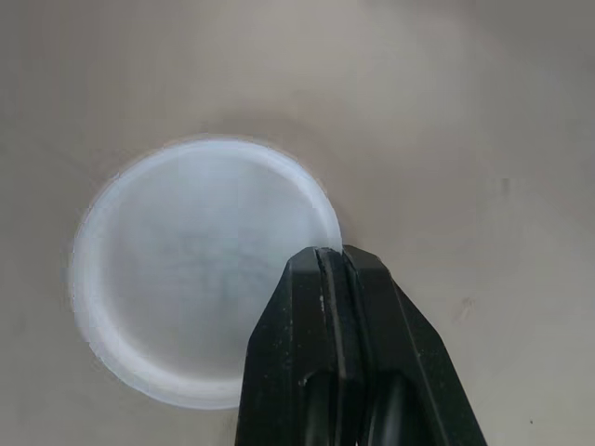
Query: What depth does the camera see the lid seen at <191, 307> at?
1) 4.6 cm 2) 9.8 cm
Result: 2) 9.8 cm
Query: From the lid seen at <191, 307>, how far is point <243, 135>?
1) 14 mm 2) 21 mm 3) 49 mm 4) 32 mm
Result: 3) 49 mm
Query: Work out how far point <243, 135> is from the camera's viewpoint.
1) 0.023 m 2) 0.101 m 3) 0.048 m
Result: 2) 0.101 m
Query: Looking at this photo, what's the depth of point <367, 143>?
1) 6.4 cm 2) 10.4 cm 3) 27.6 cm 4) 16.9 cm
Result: 2) 10.4 cm
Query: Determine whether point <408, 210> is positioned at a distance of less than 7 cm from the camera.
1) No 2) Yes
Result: 1) No
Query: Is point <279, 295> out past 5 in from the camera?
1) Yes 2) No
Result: 2) No
